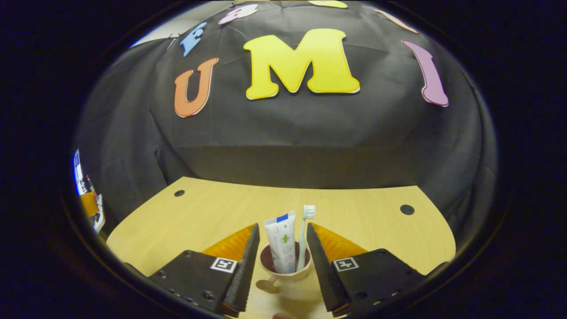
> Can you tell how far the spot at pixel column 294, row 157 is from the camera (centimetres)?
That's 47.7 cm.
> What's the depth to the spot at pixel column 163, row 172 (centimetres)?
Around 66.0 cm.
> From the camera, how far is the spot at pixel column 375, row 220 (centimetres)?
Depth: 29.2 cm.
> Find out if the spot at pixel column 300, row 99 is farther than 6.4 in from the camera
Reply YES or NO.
YES
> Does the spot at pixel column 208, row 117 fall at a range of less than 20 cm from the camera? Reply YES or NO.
NO
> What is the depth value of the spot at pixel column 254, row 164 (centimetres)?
That's 51.8 cm.
